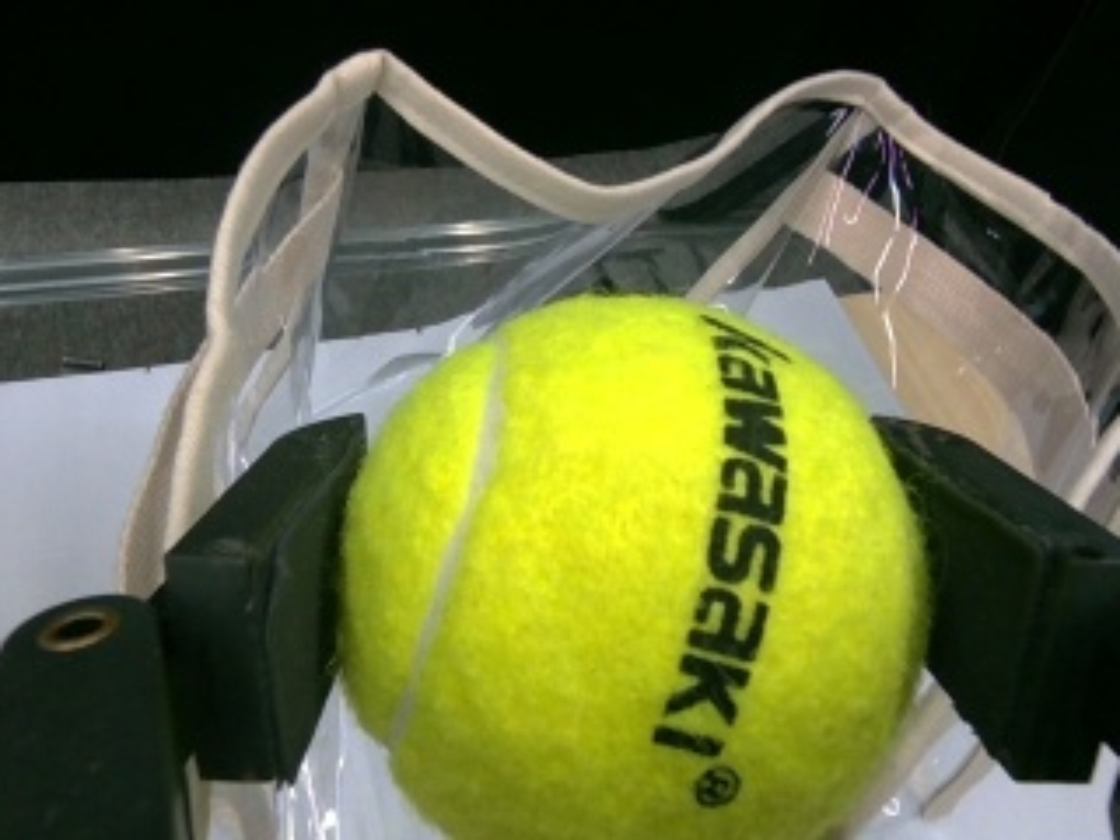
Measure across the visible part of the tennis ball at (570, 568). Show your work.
Real size ≈ 5.9 cm
Opposite edges: (344, 568), (922, 568)
Apparent size = 922 - 344 = 578 px
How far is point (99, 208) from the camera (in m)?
1.26
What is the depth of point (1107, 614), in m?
0.07
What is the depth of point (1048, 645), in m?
0.07
